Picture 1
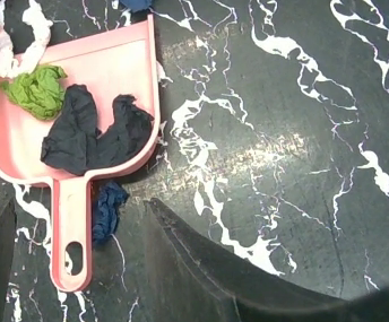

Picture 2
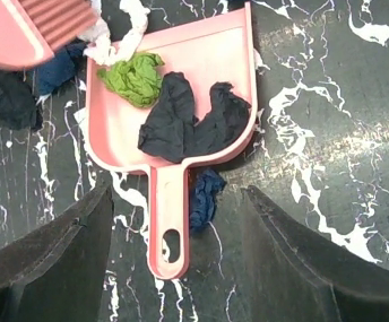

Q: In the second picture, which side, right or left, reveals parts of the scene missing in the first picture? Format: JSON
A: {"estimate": "left"}
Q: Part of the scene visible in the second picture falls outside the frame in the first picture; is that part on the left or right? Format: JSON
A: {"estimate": "left"}
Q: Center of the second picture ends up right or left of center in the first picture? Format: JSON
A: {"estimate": "left"}
